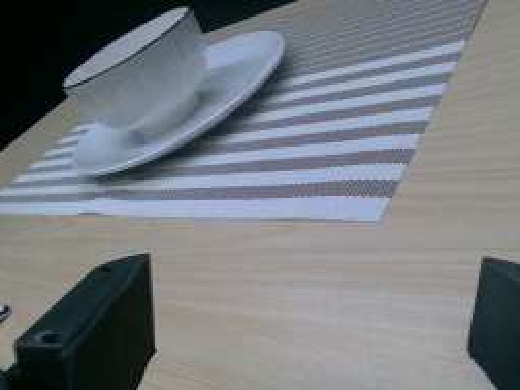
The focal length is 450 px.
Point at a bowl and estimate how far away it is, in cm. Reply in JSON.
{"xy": [133, 87], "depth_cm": 31.0}
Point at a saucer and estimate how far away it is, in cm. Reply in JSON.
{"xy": [112, 149], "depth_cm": 38.0}
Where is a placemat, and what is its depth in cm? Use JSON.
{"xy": [306, 157], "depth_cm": 24.3}
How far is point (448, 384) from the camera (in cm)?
12.3
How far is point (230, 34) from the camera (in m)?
0.52
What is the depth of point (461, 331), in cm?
13.3
